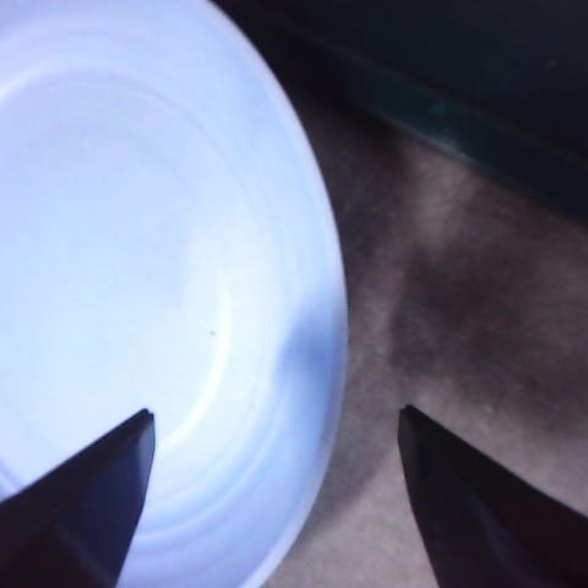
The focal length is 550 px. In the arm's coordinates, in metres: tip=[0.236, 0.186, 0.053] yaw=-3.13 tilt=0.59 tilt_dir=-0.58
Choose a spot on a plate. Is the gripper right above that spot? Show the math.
Plate: pixel (94, 245)
Spot straight below the gripper: (304, 411)
Error right in the picture ≈ -0.074 m
Error up in the picture ≈ 0.040 m
Picture right, in the arm's axes = (cos(yaw), sin(yaw)) = (cos(-3.13), sin(-3.13)) = (-1.000, -0.012)
Picture up, in the arm's axes = (-sin(yaw), cos(yaw)) = (0.012, -1.000)
Move = error right · picture right + error up · picture up = -0.074 · (-1.000, -0.012) + 0.040 · (0.012, -1.000) = (0.074, -0.039) m
New position = tip + move = (0.236, 0.186) + (0.074, -0.039) = (0.310, 0.147) m
Length of the move = √(0.074² + (-0.039)²) = 0.084 m
Lined up (within 0.02 m)? 0.084 ≥ 0.02, so no
